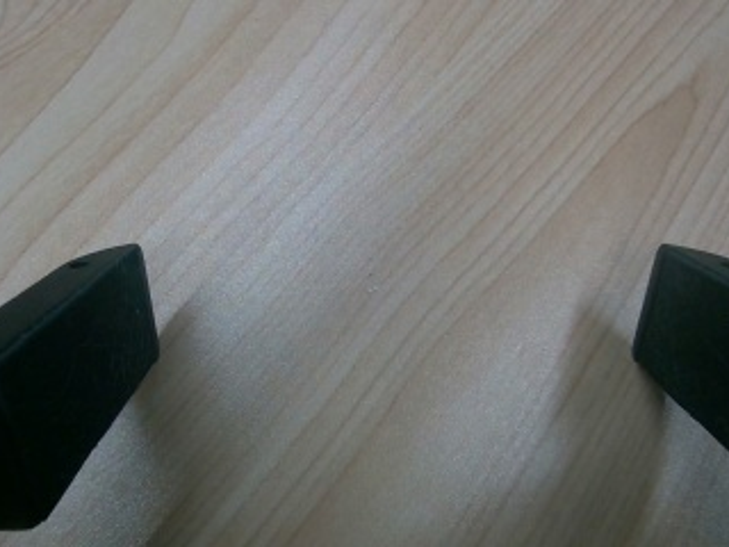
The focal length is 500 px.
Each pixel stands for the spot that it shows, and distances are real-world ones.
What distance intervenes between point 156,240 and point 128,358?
3.5 centimetres

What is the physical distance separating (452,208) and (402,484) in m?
0.056

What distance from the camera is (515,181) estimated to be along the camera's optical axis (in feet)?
0.361

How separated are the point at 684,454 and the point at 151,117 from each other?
0.131 metres

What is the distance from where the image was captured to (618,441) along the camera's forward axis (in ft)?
0.296

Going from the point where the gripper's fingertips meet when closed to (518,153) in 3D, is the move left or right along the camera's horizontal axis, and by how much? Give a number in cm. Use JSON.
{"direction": "right", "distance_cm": 2.6}

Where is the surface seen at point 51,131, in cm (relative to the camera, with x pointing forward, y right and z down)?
(11.4, -7.3, -3.3)

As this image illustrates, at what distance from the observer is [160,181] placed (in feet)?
0.356

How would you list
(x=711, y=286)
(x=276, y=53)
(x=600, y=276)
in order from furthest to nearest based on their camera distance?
(x=276, y=53), (x=600, y=276), (x=711, y=286)

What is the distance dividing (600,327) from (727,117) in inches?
2.61

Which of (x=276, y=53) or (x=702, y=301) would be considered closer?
(x=702, y=301)

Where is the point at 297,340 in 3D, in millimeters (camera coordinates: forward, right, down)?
(96, -13, 13)

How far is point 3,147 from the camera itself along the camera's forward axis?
11.2 cm

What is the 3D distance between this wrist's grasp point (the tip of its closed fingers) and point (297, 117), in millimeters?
46

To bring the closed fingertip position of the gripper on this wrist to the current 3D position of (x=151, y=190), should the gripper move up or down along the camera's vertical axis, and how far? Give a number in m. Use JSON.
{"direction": "up", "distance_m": 0.020}

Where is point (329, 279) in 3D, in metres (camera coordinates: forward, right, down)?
(0.101, -0.007, 0.001)

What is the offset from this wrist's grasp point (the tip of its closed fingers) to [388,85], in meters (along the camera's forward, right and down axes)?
(0.008, -0.004, -0.048)

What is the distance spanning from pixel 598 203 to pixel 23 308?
4.20 inches

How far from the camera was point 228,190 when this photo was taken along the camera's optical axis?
0.108m

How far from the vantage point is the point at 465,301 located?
99 mm

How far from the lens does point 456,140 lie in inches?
4.49

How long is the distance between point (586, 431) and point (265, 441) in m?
0.059

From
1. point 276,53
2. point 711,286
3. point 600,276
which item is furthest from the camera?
point 276,53

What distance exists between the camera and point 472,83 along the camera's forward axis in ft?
0.396

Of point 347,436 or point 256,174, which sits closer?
point 347,436

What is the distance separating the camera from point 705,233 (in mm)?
106
